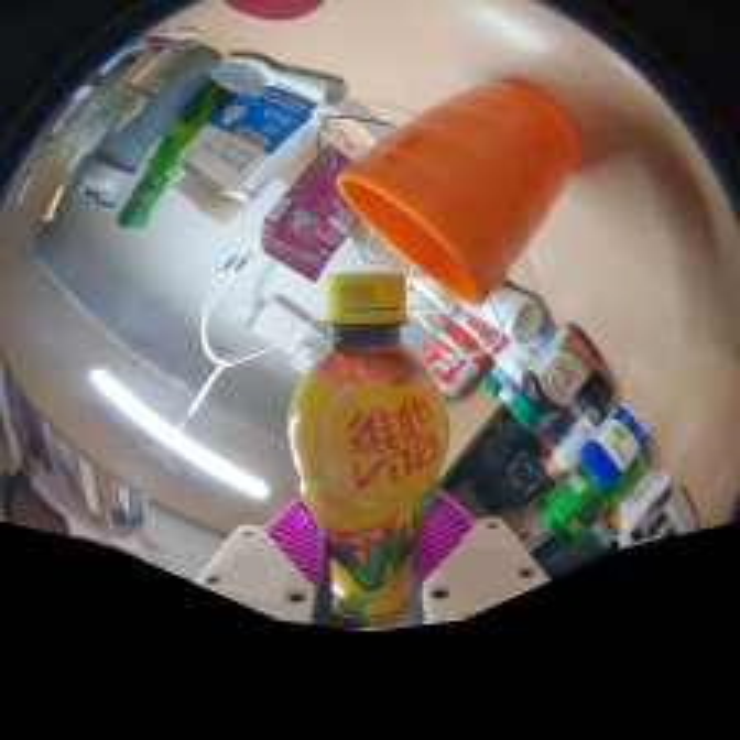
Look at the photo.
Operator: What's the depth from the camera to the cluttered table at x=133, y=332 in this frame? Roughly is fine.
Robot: 47 cm
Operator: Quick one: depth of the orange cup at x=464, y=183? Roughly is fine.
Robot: 7 cm
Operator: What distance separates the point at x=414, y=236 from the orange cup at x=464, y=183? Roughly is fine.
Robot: 6 cm
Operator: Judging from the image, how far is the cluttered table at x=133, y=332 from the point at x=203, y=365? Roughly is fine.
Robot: 20 cm
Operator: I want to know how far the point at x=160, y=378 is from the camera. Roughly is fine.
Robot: 42 cm
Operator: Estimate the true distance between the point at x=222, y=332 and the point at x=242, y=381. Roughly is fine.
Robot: 12 cm
